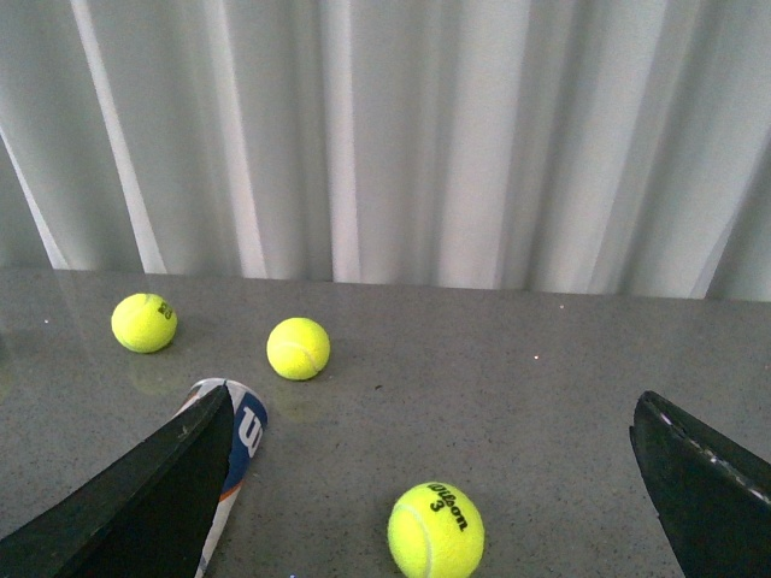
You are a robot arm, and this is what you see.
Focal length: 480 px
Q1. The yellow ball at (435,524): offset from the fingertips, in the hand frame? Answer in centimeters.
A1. The yellow ball at (435,524) is 2.5 cm right, 22.5 cm down and 12.5 cm forward.

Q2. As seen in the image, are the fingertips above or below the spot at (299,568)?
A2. The fingertips appear above the spot at (299,568) in the image.

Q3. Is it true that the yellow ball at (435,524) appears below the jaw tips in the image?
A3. Yes.

